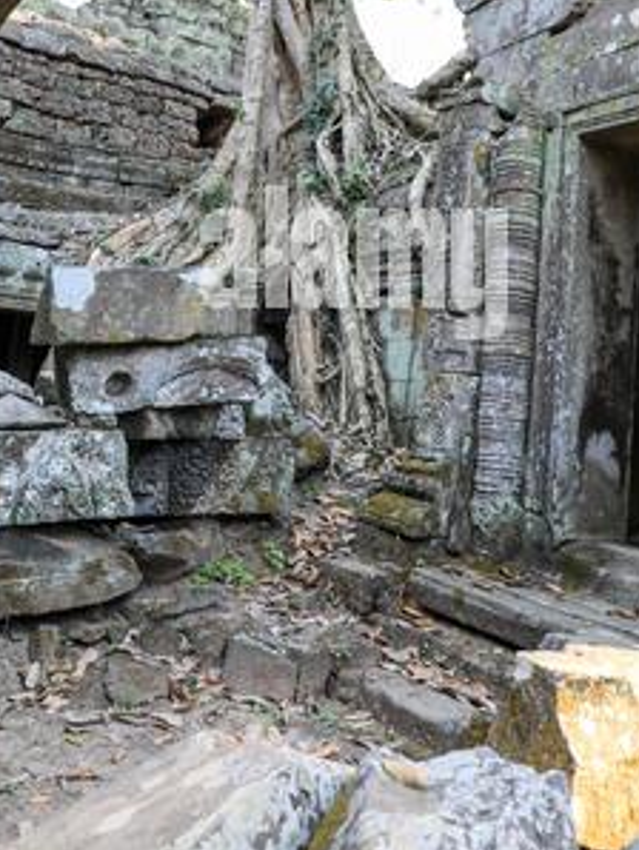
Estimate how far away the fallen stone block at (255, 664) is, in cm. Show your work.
Edges: (221, 669), (298, 669)
Real span ≈ 29.6 cm
Apparent span = 298 − 221 = 77 px
Focal length ≈ 870 px
Depth = focal length × real span ÷ apparent span = 870 × 29.6 ÷ 77 = 334.4 cm
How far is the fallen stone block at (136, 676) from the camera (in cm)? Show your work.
Edges: (102, 681), (169, 681)
Real span ≈ 25.7 cm
Apparent span = 169 − 102 = 67 px
Depth = focal length × real span ÷ apparent span = 870 × 25.7 ÷ 67 = 333.7 cm
